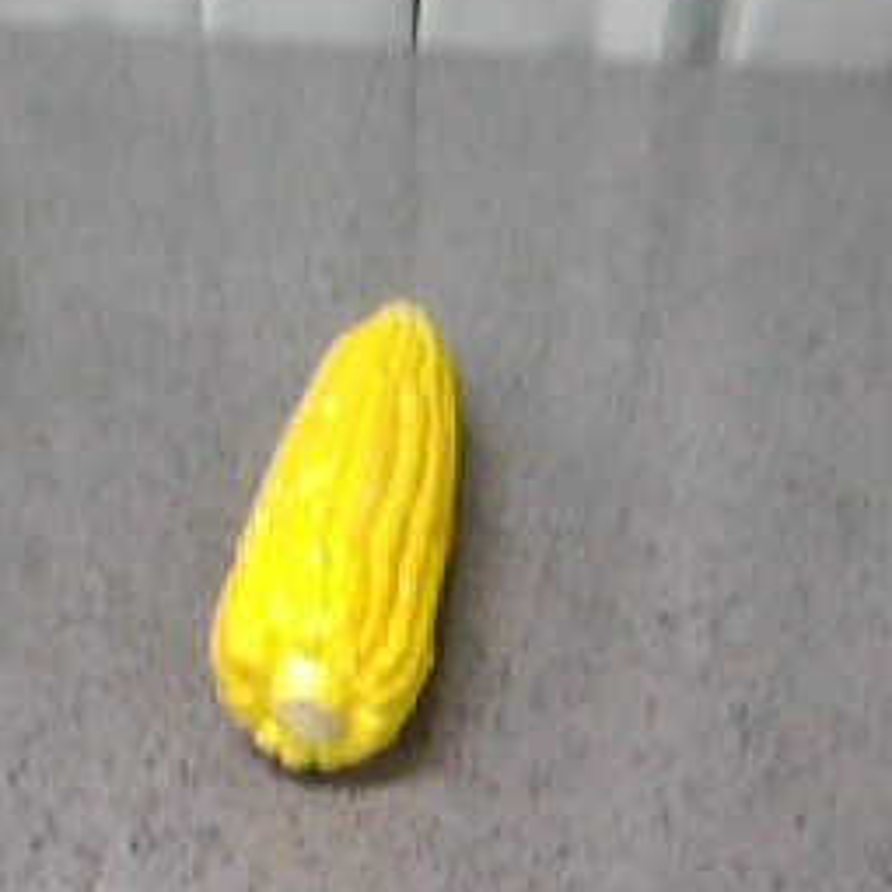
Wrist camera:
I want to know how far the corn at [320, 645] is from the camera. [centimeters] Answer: The depth is 38.0 cm.
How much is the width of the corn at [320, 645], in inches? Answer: Around 1.9 in, I'd say.
